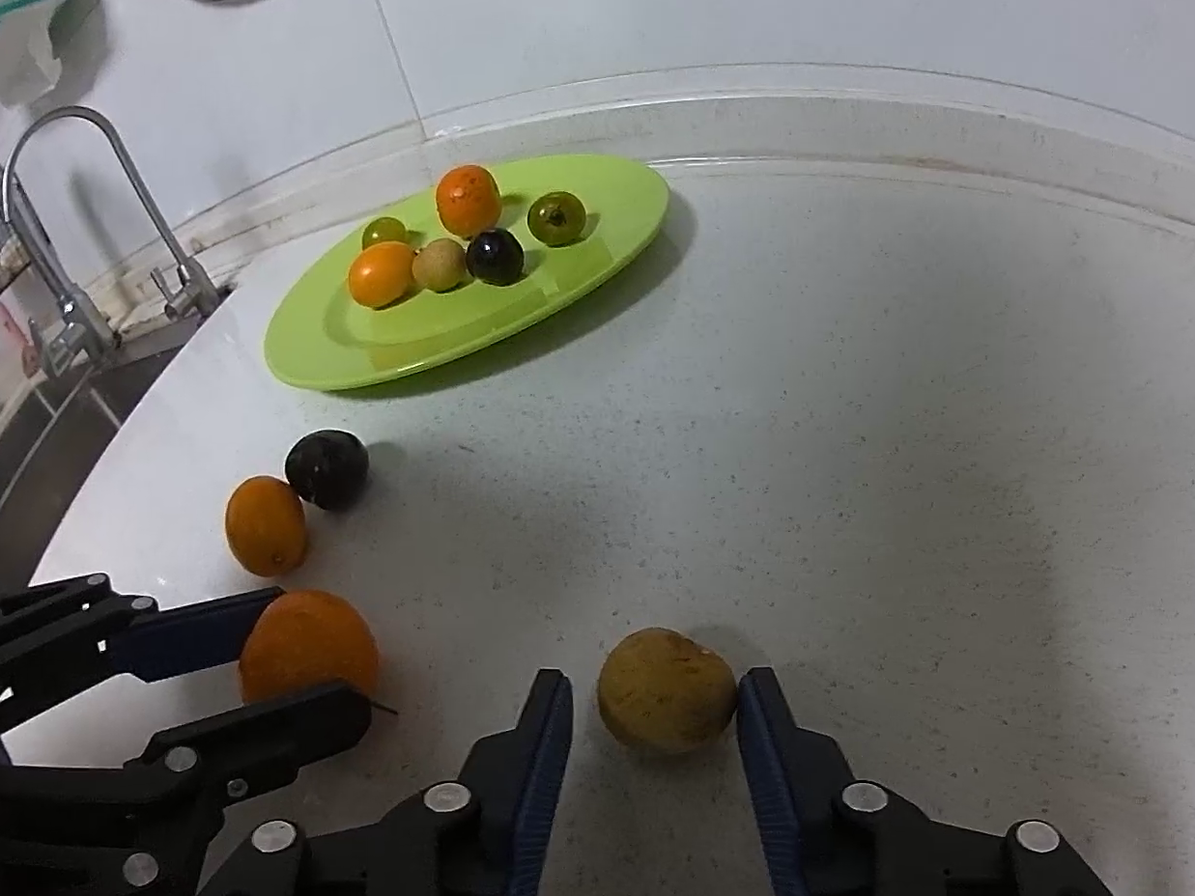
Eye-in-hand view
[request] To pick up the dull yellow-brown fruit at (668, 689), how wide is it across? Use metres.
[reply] Just about 0.028 metres.
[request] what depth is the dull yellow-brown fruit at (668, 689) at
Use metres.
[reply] Somewhere near 0.112 metres.
